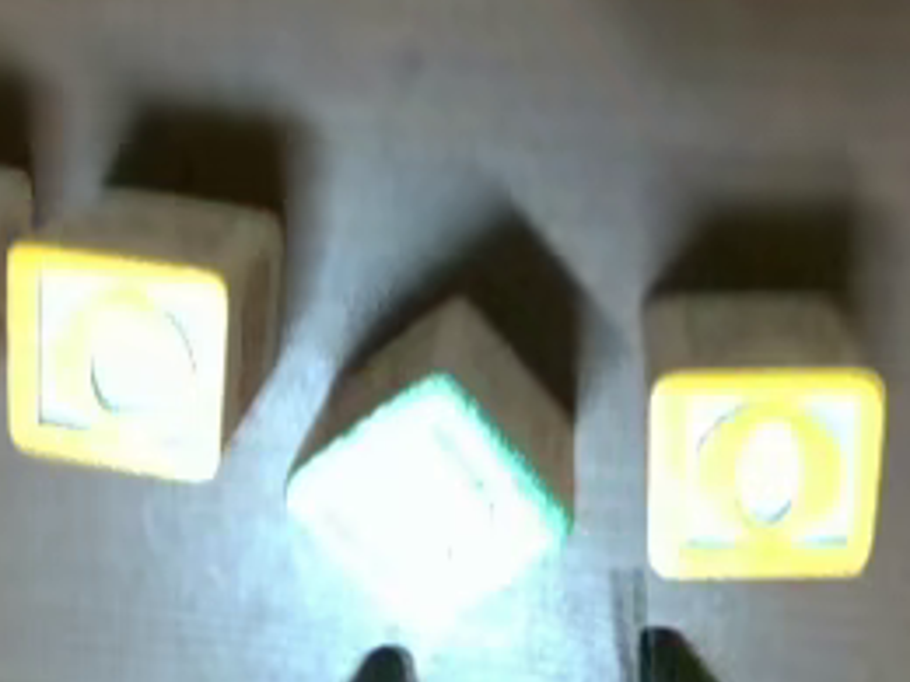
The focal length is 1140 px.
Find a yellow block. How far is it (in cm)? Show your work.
Position in the image: (117, 320)
Edges: (11, 346), (225, 377)
Apparent span = √((225 − 11)² + (377 − 346)²) = 216 px
Real span ≈ 2.9 cm
Distance from the camera = focal length × real span ÷ apparent span = 1140 × 2.9 ÷ 216 = 15.3 cm
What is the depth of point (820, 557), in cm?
15.4
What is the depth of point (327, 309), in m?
0.179
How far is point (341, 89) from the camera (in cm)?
16.7
